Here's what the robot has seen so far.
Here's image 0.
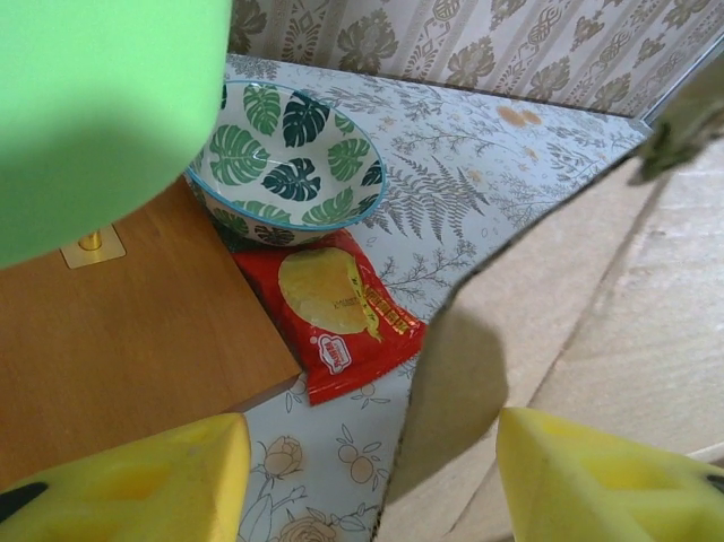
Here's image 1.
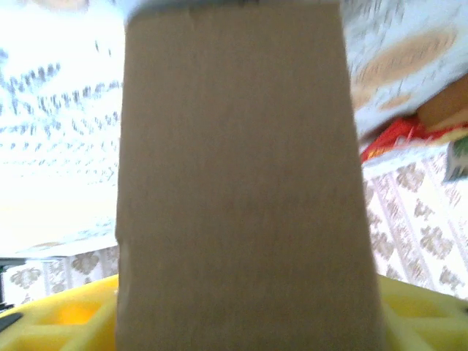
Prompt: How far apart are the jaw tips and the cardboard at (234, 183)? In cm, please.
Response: 4.9 cm

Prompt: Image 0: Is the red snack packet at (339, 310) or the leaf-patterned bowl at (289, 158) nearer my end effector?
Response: The red snack packet

